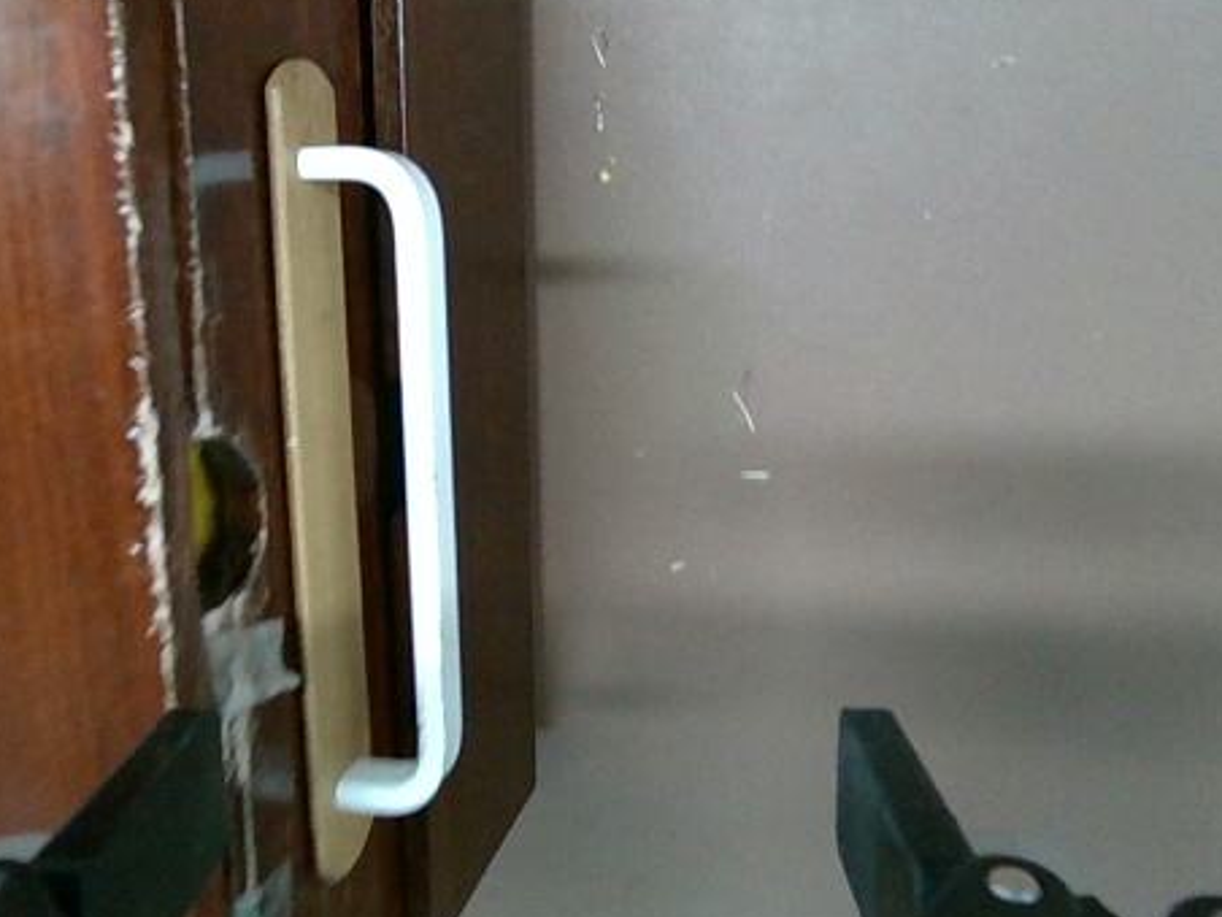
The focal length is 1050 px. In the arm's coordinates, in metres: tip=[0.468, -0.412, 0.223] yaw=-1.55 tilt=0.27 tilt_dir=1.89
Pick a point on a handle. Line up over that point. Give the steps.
Handle: pixel (423, 493)
Spot straight below the gripper: (734, 403)
Offset right in the image ≈ -0.051 m
Offset up in the image ≈ 0.013 m, after correcting for the viewing angle (in raw pixels, the point is below the landing spot)
Image right, in the arm's axes = (cos(yaw), sin(yaw)) = (cos(-1.55), sin(-1.55)) = (0.021, -1.000)
Image up, in the arm's axes = (-sin(yaw), cos(yaw)) = (1.000, 0.021)
Move = offset right * image right + offset up * image up = -0.051 * (0.021, -1.000) + 0.013 * (1.000, 0.021) = (0.012, 0.051) m
Target = tip + move = (0.468, -0.412) + (0.012, 0.051) = (0.480, -0.361) m
Length of the move = sqrt(0.012^2 + 0.051^2) = 0.052 m
Lined up to begin with (within 0.02 m)? 0.052 >= 0.02, so no
